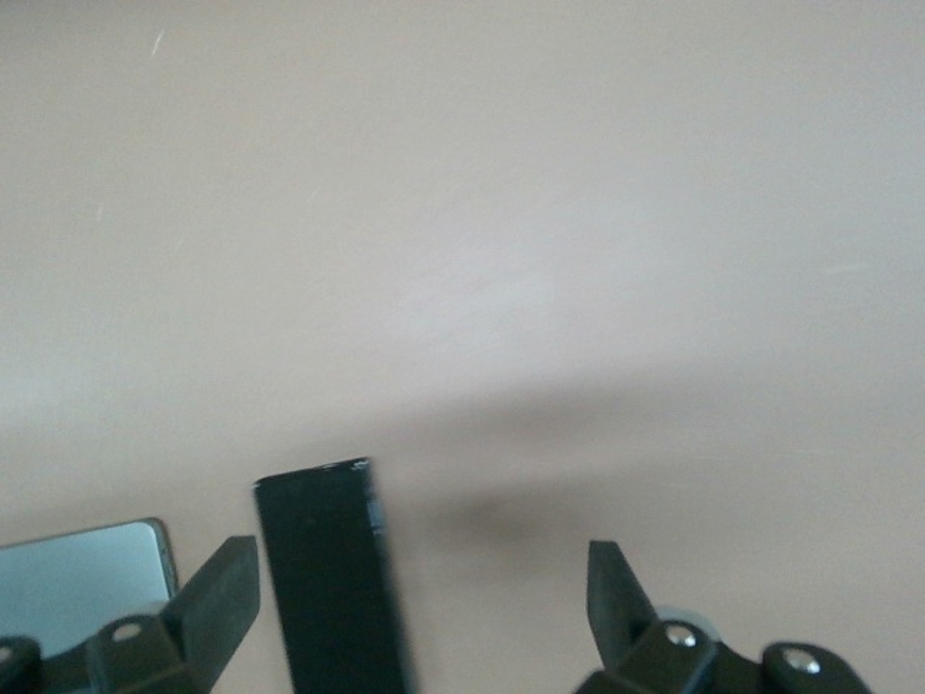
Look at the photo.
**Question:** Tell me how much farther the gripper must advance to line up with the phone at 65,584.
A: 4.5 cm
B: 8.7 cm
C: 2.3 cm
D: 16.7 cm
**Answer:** D

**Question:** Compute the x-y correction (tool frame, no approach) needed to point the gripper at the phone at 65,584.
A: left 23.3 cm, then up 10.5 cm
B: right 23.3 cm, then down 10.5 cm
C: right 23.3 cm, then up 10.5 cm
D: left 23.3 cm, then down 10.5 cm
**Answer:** D

